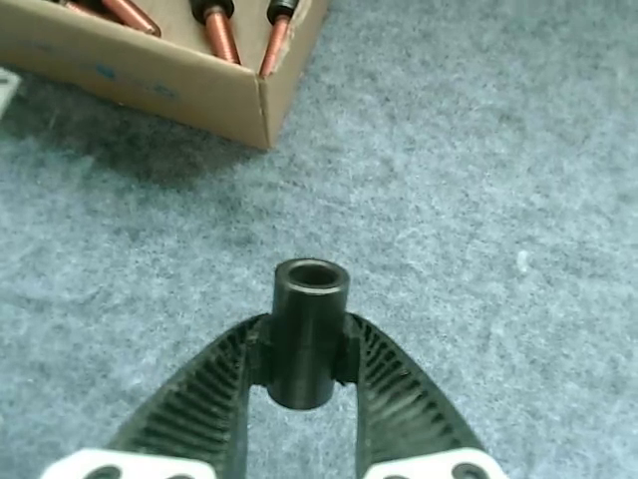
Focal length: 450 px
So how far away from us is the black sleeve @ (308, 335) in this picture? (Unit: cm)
The depth is 10.8 centimeters.
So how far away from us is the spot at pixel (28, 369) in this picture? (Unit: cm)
The depth is 16.1 centimeters.
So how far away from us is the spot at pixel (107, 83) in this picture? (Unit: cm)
The depth is 17.4 centimeters.
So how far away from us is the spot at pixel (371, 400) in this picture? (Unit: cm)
The depth is 9.2 centimeters.
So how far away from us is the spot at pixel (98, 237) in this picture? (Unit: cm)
The depth is 17.4 centimeters.
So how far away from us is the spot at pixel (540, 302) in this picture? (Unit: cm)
The depth is 17.9 centimeters.
